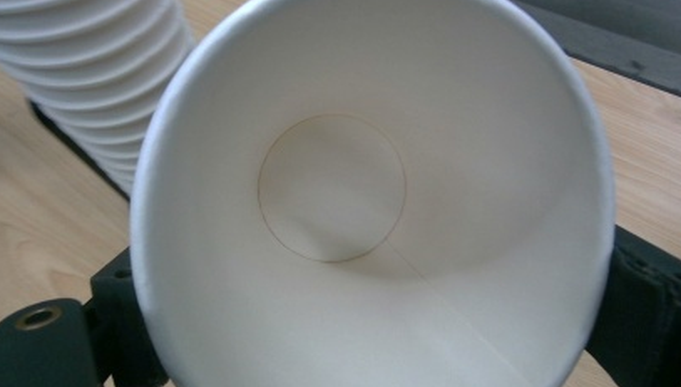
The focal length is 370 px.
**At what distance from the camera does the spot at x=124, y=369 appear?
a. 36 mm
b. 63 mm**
b

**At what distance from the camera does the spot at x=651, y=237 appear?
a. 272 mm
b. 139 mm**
a

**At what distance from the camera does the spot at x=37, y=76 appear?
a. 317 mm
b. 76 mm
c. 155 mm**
c

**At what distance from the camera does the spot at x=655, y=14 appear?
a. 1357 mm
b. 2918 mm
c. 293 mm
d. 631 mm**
a

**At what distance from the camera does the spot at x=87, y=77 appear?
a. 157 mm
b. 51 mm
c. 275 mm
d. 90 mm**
a

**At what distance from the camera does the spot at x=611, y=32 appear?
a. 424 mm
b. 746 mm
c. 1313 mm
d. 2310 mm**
c

